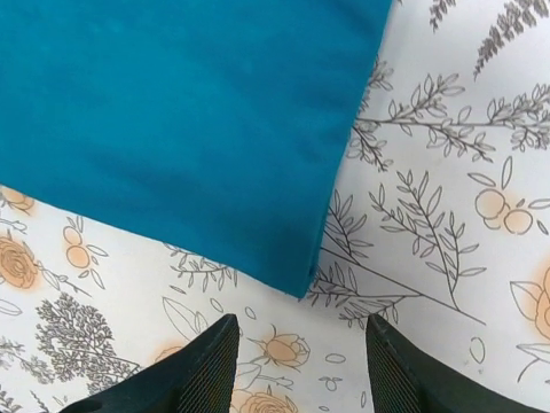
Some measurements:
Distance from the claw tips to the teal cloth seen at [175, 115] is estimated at 86 millimeters.
